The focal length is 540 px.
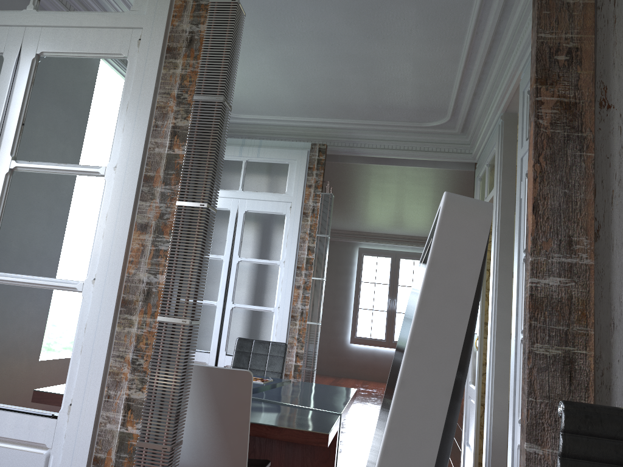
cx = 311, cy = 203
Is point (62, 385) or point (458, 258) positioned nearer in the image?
point (458, 258)

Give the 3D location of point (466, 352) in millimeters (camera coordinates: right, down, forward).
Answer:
(72, 69, 249)

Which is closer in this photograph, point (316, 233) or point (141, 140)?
point (141, 140)

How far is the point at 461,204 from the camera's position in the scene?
0.81 feet

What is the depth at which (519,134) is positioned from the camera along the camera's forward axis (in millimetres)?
3222

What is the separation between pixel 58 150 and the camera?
2.08 meters

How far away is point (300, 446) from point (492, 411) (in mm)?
1513

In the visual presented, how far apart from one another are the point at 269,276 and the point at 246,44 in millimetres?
2396

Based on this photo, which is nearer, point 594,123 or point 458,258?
point 458,258

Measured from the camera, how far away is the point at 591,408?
4.06 ft

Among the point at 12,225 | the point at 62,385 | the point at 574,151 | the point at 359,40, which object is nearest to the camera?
the point at 574,151

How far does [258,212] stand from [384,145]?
1418 mm

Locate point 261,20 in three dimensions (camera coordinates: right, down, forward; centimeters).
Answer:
(-33, -120, 353)

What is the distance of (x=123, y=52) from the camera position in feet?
6.92

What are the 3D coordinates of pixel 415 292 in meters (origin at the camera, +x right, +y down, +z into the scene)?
(0.07, 0.06, 0.34)

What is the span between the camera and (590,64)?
1702mm

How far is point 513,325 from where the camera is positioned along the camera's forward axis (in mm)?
2994

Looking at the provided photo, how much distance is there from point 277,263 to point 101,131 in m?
3.10

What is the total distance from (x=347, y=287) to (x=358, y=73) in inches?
305

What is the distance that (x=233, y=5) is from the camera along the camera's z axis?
203 centimetres

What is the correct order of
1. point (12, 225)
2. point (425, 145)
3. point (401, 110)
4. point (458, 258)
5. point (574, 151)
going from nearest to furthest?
1. point (458, 258)
2. point (574, 151)
3. point (12, 225)
4. point (401, 110)
5. point (425, 145)

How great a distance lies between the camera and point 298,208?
16.7 ft

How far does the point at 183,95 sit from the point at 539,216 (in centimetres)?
130
